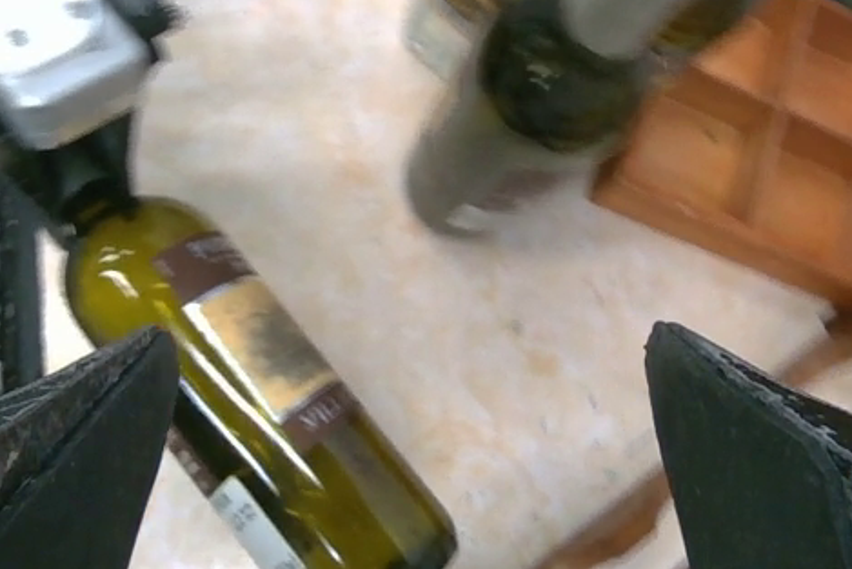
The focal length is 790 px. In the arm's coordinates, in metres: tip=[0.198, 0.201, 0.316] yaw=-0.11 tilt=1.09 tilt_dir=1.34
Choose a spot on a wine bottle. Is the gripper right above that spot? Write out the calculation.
Wine bottle: at (300, 473)
Going straight down, the gripper lands at: (323, 374)
Error right in the picture ≈ -0.009 m
Error up in the picture ≈ -0.038 m
Picture right, in the arm's axes = (cos(yaw), sin(yaw)) = (cos(-0.11), sin(-0.11)) = (0.994, -0.110)
Picture up, in the arm's axes = (-sin(yaw), cos(yaw)) = (0.110, 0.994)
Move = error right × picture right + error up × picture up = -0.009 × (0.994, -0.110) + (-0.038) × (0.110, 0.994) = (-0.013, -0.037) m
Target = tip + move = (0.198, 0.201) + (-0.013, -0.037) = (0.185, 0.164) m
Length of the move = √((-0.013)² + (-0.037)²) = 0.039 m
Lined up (within 0.02 m)? 0.039 ≥ 0.02, so no
